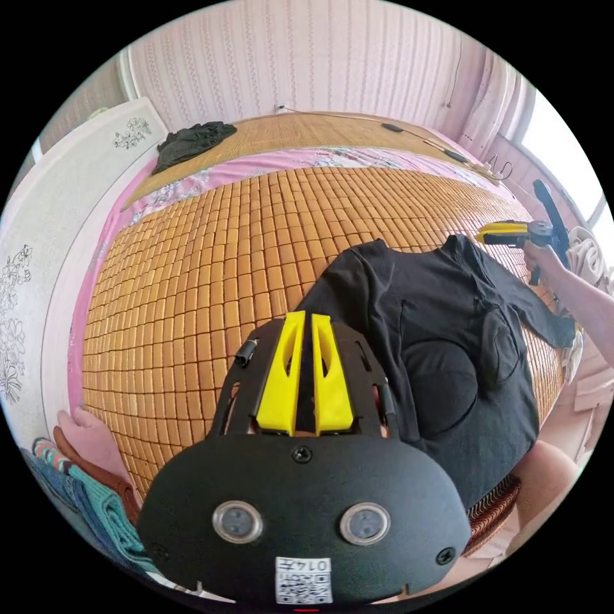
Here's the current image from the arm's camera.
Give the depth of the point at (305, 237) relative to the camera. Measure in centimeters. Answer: That's 30.6 centimeters.
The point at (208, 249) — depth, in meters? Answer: About 0.299 meters.
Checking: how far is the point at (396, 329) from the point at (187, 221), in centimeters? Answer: They're about 49.7 centimeters apart.
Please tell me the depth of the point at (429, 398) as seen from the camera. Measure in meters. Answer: 0.194 meters or so.
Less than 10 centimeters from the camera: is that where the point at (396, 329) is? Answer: No
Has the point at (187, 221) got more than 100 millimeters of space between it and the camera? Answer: Yes
